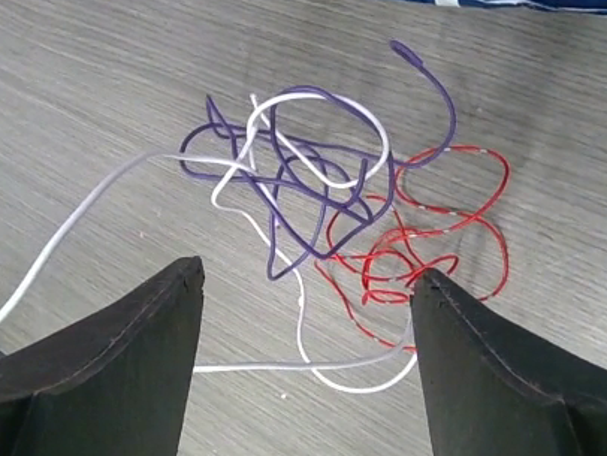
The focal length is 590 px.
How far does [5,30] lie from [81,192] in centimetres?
11.5

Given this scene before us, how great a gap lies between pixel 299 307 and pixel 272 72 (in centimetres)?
12.0

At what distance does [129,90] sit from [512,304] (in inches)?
9.12

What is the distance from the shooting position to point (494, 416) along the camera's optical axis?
8.1cm

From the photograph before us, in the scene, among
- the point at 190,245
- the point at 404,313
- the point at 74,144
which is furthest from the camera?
the point at 74,144

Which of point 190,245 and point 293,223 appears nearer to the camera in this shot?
point 293,223

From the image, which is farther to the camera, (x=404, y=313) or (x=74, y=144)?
(x=74, y=144)

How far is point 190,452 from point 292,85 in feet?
0.820

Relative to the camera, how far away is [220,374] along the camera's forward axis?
35.2 centimetres

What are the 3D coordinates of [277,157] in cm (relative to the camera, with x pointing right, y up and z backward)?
(-1.3, 3.5, -28.8)

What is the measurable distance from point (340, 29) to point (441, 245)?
0.344 ft

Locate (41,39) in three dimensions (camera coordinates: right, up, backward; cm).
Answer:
(-16.1, 11.6, -35.6)

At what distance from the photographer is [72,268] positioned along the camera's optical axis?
40.1 cm

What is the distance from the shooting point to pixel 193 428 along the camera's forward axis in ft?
1.243

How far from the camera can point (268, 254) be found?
12.13 inches

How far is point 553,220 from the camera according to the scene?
0.747 feet

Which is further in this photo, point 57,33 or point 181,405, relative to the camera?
point 57,33

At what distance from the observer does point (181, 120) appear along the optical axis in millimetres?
314

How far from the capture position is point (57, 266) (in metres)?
0.409

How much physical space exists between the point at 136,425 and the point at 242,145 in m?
0.214

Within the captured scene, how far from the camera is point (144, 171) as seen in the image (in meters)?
0.340

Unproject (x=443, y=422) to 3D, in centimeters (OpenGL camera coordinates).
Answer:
(2.7, -3.7, -11.3)

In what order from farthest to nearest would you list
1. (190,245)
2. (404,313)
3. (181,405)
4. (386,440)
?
(190,245) > (386,440) > (404,313) > (181,405)
